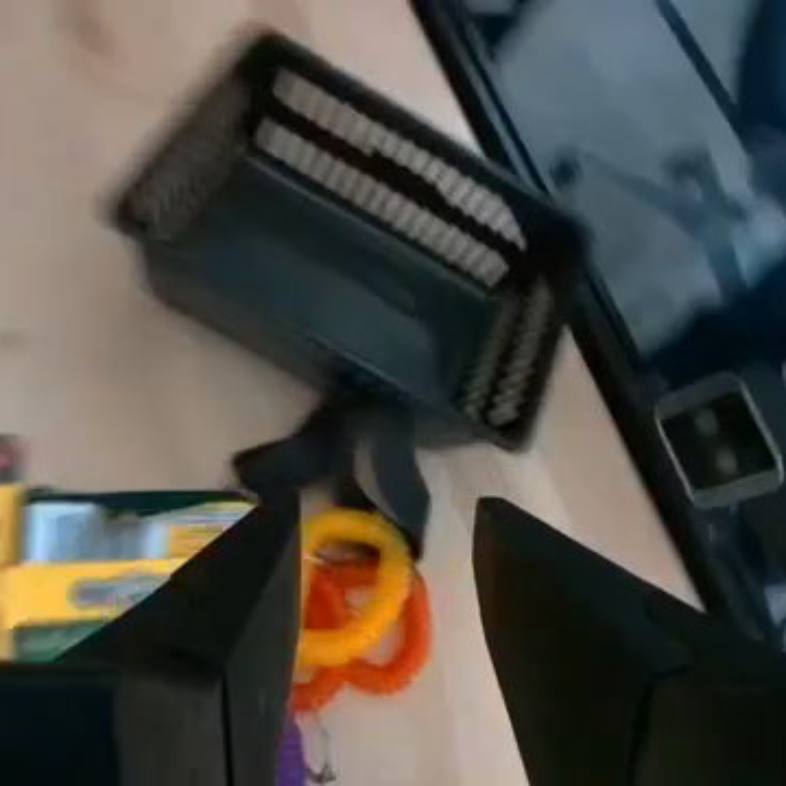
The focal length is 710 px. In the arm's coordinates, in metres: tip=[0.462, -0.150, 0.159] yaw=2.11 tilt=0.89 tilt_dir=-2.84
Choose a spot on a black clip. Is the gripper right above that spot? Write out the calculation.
Black clip: pixel (343, 470)
Going straight down, the gripper lands at: (225, 668)
Error right in the image: about 0.033 m
Error up in the image: about 0.063 m
Image right, in the arm's axes = (cos(yaw), sin(yaw)) = (cos(2.11), sin(2.11)) = (-0.513, 0.858)
Image up, in the arm's axes = (-sin(yaw), cos(yaw)) = (-0.858, -0.513)
Move = error right * image right + error up * image up = 0.033 * (-0.513, 0.858) + 0.063 * (-0.858, -0.513) = (-0.071, -0.004) m
New position = tip + move = (0.462, -0.150) + (-0.071, -0.004) = (0.391, -0.154) m
Distance to move = sqrt((-0.071)^2 + (-0.004)^2) = 0.071 m
Lined up (within 0.02 m)? 0.071 >= 0.02, so no
